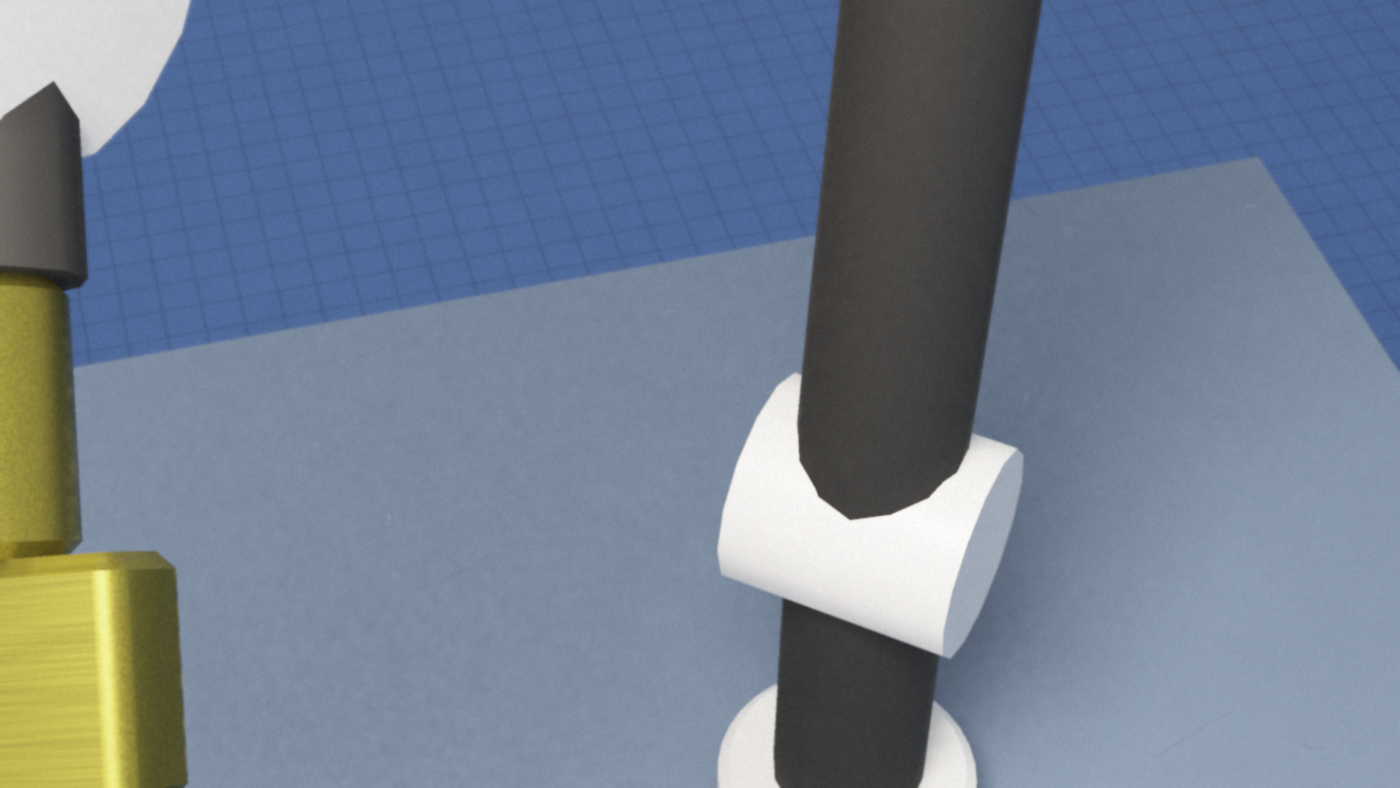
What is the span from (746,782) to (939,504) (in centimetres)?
18.5

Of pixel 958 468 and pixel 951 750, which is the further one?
pixel 951 750

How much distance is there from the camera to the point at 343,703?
3.427ft

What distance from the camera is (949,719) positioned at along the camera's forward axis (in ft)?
3.29

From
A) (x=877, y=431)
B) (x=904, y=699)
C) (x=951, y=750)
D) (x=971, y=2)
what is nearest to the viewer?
(x=971, y=2)

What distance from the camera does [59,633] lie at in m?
0.46

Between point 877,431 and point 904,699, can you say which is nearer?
point 877,431

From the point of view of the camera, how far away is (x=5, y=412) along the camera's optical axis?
46.5cm

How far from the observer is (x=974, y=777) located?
0.99 meters

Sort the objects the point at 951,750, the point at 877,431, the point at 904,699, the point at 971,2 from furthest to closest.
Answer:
the point at 951,750
the point at 904,699
the point at 877,431
the point at 971,2

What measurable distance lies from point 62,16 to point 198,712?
1.986 ft

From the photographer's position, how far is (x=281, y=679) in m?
1.05

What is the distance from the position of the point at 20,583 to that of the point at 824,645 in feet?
1.53

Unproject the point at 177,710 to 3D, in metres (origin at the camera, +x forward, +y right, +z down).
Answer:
(0.471, -0.094, 0.057)

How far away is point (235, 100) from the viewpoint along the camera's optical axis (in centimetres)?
252.9

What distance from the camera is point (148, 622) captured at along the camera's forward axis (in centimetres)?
46.4

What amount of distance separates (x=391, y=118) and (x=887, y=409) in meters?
1.76

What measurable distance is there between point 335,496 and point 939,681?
0.27 meters

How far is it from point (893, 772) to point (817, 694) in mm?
52

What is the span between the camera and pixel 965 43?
724 millimetres

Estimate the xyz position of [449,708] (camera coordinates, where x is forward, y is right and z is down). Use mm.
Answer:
(1044, -100, 126)

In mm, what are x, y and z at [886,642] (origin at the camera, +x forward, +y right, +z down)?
(889, 63, 85)
